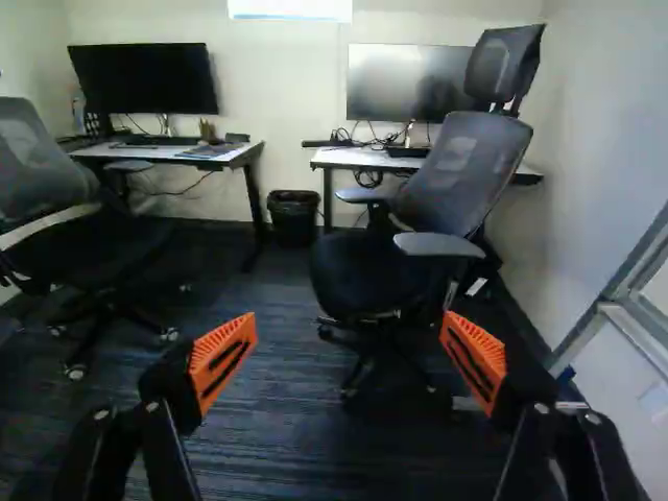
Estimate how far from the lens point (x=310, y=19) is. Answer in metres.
1.403 m
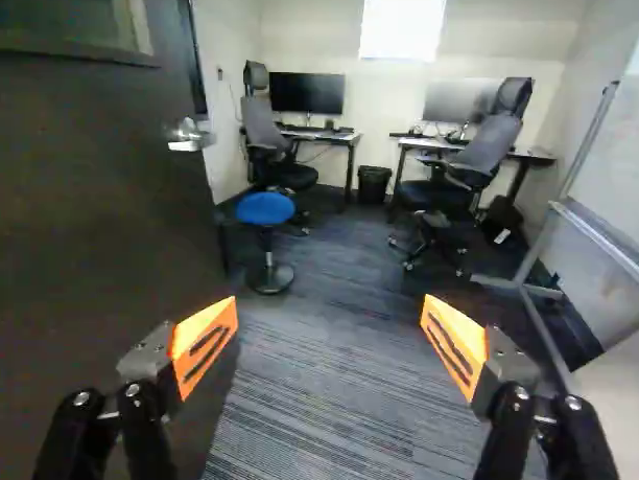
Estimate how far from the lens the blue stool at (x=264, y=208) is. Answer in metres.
1.354 m
